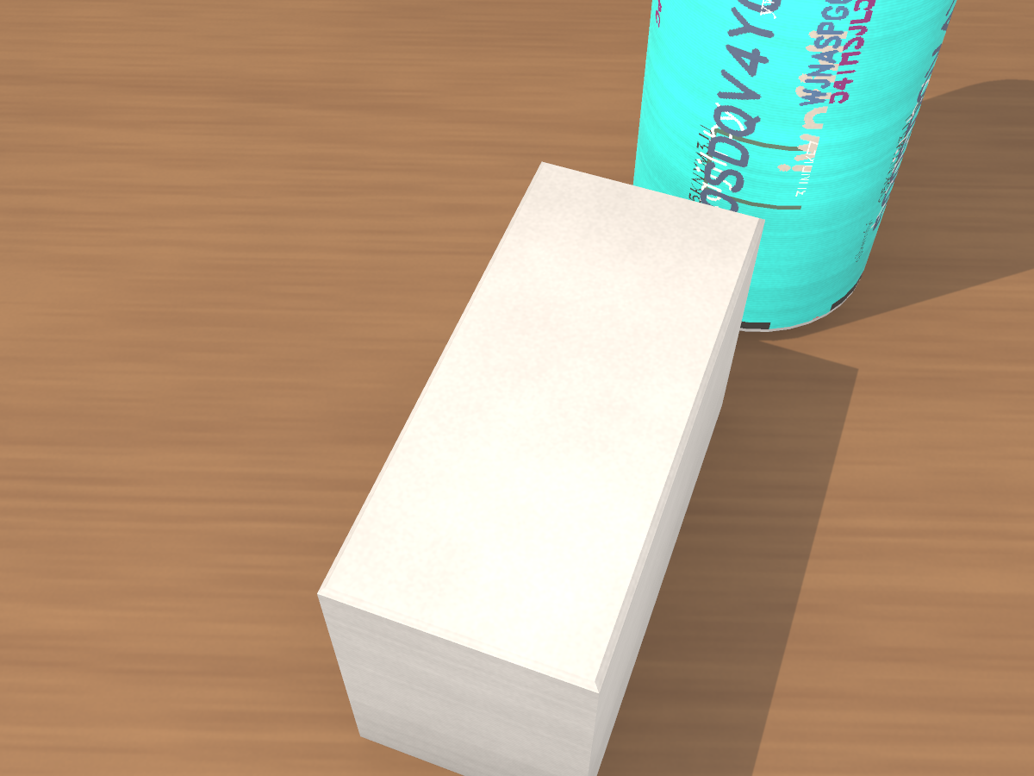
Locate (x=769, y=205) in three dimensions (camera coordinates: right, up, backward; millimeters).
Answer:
(47, 34, -227)

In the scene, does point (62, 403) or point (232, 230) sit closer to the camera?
point (62, 403)

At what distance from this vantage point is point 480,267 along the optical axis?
27.3 centimetres

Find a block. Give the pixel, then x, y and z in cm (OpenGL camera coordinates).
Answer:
[542,482], at (0.4, -1.4, -17.4)

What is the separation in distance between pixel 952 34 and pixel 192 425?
22.2cm

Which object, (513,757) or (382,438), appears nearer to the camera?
(513,757)

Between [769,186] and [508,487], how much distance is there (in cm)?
8.6

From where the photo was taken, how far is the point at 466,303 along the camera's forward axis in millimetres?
267

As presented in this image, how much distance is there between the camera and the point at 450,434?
178 millimetres

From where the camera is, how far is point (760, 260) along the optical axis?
0.784 feet

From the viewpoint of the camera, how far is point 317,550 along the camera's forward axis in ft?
0.758

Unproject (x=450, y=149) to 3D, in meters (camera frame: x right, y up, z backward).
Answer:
(-0.016, 0.058, -0.296)

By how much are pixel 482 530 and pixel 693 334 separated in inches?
1.88

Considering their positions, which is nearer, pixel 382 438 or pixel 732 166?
pixel 732 166

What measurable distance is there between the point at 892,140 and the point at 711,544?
82 mm

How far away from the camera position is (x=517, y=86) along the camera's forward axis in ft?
1.016

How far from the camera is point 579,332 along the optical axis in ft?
0.622

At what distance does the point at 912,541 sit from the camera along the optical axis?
23.2cm
